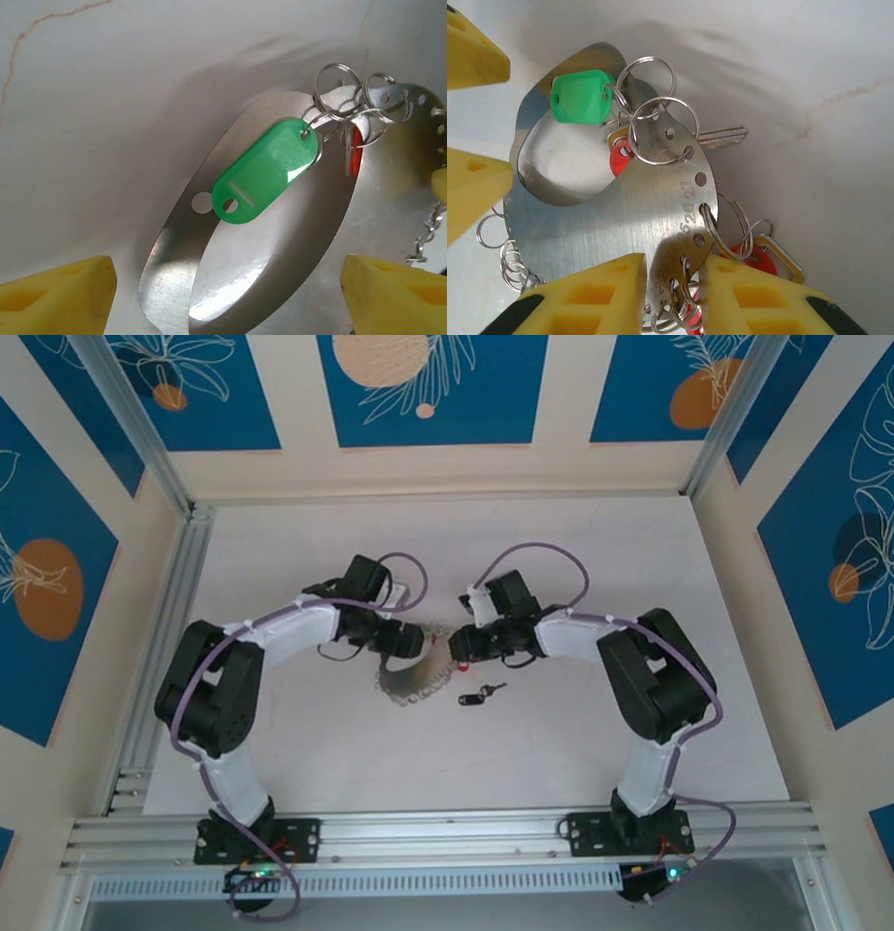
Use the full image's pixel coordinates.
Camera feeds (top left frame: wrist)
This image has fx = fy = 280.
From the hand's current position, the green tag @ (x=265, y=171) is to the right.
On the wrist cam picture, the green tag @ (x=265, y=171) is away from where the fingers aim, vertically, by 2.4 cm up.
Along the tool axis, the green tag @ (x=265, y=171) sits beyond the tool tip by 2.8 cm.
